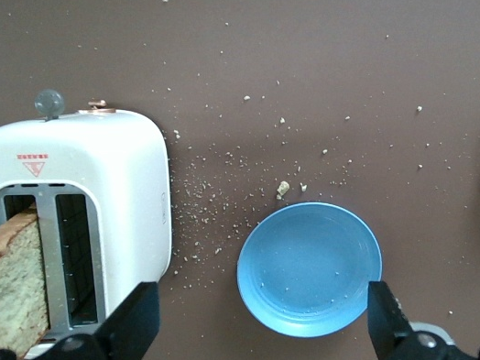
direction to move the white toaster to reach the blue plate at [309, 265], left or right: right
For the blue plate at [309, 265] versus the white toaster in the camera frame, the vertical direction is down.
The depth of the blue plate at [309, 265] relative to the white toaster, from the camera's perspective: farther.
